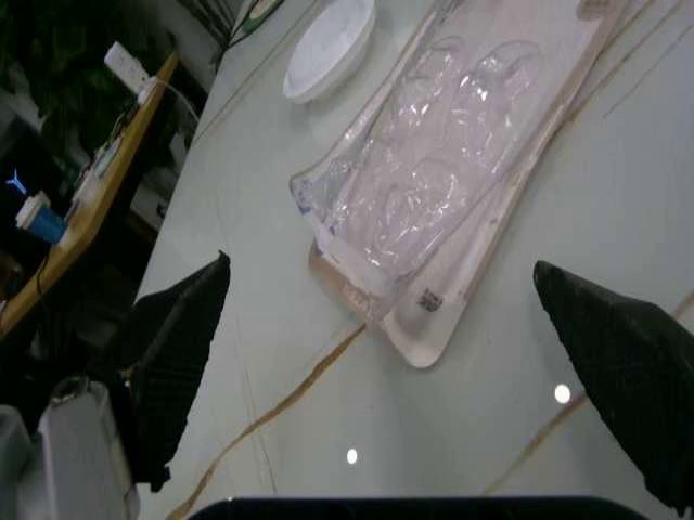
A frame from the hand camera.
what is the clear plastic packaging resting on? a pale flat board on the table
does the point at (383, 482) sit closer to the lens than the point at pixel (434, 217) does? yes
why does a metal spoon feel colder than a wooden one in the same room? metal conducts heat away from your hand faster than wood does.
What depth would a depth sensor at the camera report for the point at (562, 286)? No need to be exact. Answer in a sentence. The point at (562, 286) lies at roughly 105 millimeters from the camera.
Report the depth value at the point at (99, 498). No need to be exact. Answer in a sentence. The range from the camera to the point at (99, 498) is 58 millimeters.
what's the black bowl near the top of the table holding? the bowl near the top is white, not black, and nothing can be seen in it.
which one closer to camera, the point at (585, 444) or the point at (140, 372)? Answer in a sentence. Between the point at (140, 372) and the point at (585, 444), the nearer to the camera turns out to be the point at (140, 372).
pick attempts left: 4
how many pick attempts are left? 4 attempts
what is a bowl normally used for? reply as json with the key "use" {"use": "holding food"}
